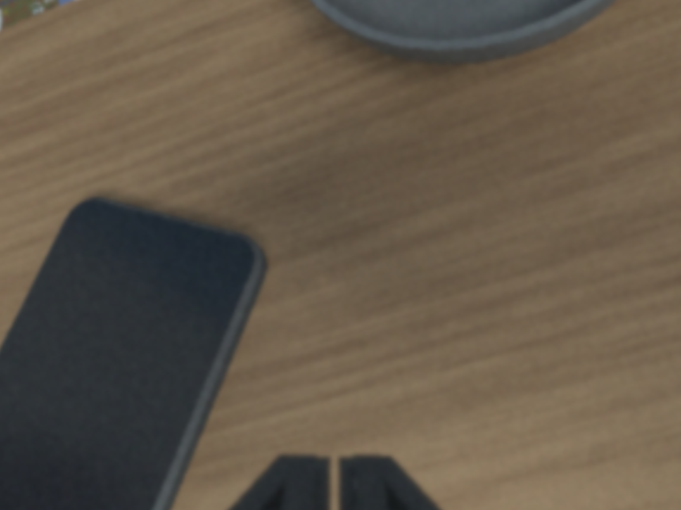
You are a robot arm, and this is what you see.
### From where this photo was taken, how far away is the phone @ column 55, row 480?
20.4 centimeters

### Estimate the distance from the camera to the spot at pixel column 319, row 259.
21.8 centimeters

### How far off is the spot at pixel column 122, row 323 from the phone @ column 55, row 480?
4.8 centimeters

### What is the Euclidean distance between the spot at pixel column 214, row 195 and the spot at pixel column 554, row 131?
11.0 centimeters

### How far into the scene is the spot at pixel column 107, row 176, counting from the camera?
25.2 centimeters

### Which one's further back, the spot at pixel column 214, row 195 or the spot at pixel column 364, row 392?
The spot at pixel column 214, row 195

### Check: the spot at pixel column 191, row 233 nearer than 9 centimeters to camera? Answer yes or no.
No

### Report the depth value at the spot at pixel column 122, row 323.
21.8 centimeters

